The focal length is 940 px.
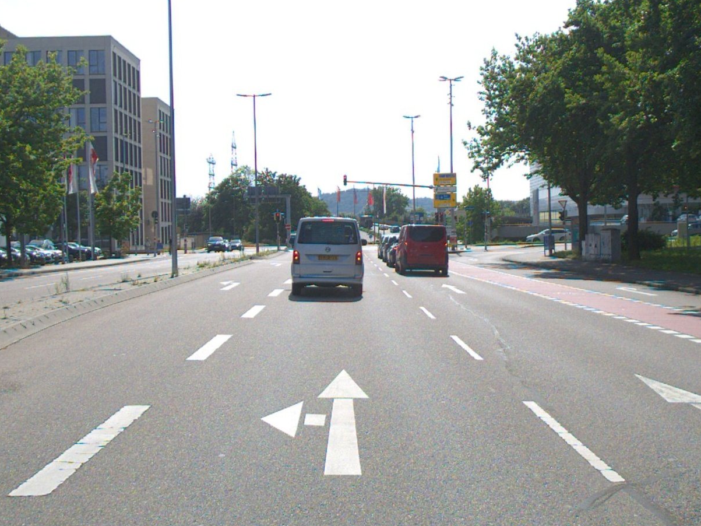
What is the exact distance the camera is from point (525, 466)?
629 cm

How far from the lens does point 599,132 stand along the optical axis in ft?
134

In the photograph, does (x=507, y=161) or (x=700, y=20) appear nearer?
(x=700, y=20)

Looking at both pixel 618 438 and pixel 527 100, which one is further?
pixel 527 100

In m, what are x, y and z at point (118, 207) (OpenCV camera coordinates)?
(-19.26, -4.43, 78.40)

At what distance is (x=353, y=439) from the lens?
279 inches

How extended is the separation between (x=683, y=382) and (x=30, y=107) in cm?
3999

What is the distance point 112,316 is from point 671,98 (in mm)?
14994

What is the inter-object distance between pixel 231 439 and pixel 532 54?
51.2 m

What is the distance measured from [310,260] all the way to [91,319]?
25.8 feet

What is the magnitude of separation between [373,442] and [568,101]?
37.1 metres

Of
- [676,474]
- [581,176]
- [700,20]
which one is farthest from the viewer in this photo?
[581,176]

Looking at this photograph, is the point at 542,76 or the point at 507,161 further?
the point at 507,161

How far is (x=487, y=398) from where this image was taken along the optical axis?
8.96m

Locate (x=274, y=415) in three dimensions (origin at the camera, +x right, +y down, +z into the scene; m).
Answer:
(-0.65, 1.24, 8.06)

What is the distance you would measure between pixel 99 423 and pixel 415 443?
102 inches

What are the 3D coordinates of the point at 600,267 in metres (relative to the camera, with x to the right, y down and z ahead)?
(11.00, 0.19, 41.29)

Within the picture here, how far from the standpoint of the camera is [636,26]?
28.2 m

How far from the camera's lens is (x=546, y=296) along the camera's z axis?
2431 cm

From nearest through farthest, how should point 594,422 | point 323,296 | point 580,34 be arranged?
1. point 594,422
2. point 323,296
3. point 580,34

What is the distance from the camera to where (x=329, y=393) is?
928 cm

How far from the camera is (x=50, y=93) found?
1791 inches

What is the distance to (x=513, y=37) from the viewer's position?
58602 millimetres
